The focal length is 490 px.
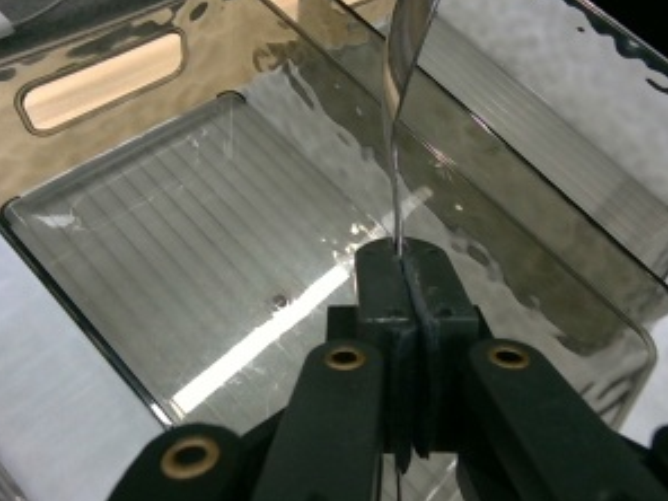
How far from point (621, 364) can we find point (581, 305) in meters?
0.028

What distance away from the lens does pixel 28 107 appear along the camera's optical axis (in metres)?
0.217

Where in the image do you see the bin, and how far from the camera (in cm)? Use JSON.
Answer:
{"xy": [161, 233], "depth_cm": 25.4}

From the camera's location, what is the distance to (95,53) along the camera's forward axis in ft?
0.721

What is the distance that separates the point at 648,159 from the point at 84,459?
369 mm

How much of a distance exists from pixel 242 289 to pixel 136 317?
0.050 meters

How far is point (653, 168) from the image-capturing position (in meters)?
0.323

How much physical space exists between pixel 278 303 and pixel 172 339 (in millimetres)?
52

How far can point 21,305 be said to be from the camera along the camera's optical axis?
0.745ft

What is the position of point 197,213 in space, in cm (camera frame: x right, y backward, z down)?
(-7.2, -26.3, -2.0)

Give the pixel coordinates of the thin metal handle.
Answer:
(396, 186)

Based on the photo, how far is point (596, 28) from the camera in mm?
307

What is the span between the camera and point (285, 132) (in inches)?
11.78

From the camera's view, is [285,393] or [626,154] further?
[626,154]

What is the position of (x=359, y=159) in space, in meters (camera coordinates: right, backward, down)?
(0.015, -0.279, -0.052)

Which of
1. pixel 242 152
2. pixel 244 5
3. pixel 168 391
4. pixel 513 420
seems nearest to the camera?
pixel 513 420

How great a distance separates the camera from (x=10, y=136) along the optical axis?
0.725 ft

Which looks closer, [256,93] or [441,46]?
[256,93]

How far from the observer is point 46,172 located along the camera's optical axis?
0.252 meters
